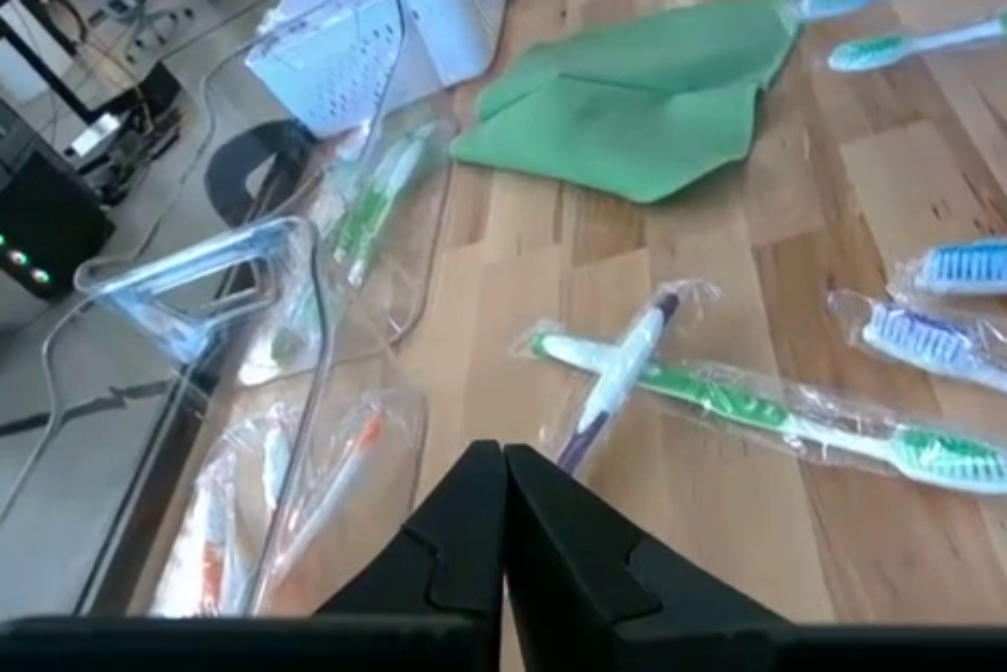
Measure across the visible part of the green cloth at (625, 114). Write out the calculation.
True size ~ 18.6 cm
Opposite edges: (457, 157), (772, 77)
Size in pixels = sqrt((772 - 457)**2 + (157 - 77)**2) = 325 px
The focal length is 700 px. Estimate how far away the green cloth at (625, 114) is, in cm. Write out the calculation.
Distance = focal length * true size / size in pixels = 700 * 18.6 / 325 = 40.1 cm
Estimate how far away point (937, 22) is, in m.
0.327
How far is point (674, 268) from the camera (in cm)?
31.4
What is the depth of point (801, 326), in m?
0.263
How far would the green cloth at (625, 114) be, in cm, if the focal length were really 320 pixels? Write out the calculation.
Distance = focal length * true size / size in pixels = 320 * 18.6 / 325 = 18.3 cm
